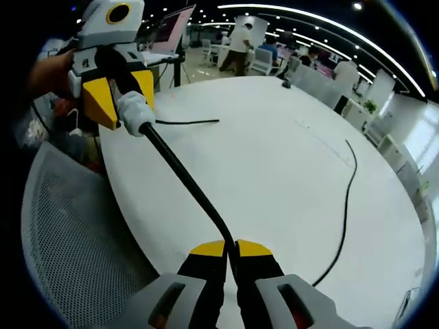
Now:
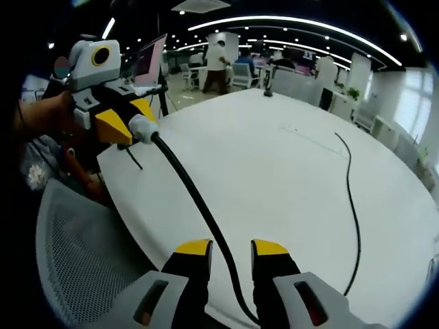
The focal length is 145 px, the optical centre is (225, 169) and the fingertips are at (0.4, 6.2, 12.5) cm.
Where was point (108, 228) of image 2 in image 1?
[97, 197]
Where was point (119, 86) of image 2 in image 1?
[129, 50]
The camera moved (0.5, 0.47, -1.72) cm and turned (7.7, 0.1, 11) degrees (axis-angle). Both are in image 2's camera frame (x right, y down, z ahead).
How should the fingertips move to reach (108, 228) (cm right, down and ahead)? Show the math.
In image 1: (97, 197)
Lens distortion: too large to triangulate
Depth ≈ 19.9 cm
Right of the camera ≈ -23.0 cm
Down from the camera ≈ 11.6 cm
From the fingertips = (right, down, depth) − fingertips = (-23.0, 11.6, 19.9) − (0.4, 6.2, 12.5) = (-23.4, 5.4, 7.4) cm
Is that point where the fingertips would close? no
